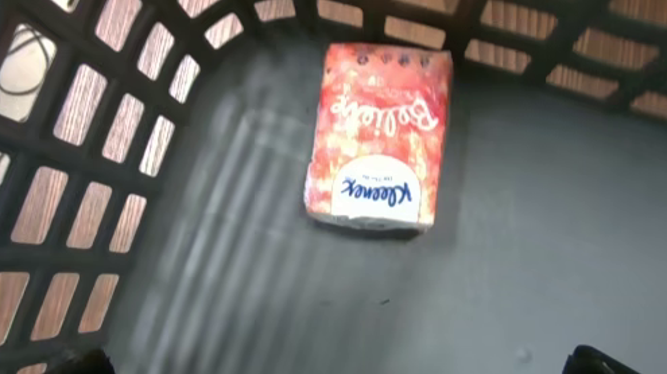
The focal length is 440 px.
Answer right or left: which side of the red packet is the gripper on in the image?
left
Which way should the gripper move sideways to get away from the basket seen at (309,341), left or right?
right
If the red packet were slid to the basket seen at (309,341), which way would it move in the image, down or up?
down
